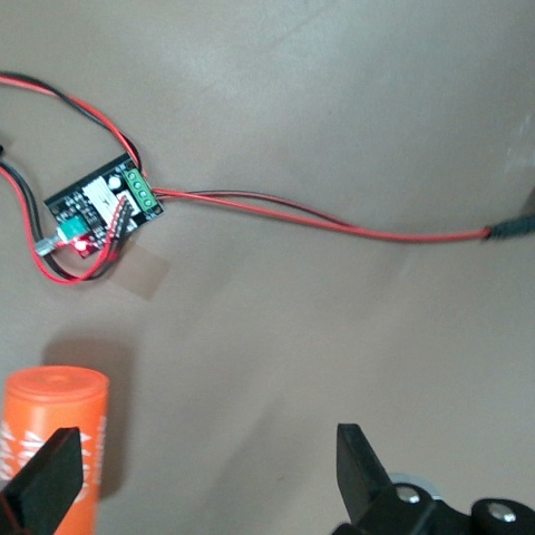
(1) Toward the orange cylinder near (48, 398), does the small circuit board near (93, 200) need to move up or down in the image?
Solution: Down
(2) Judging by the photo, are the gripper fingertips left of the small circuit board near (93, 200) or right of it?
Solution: Right
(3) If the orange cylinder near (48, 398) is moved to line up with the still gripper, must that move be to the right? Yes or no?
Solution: Yes
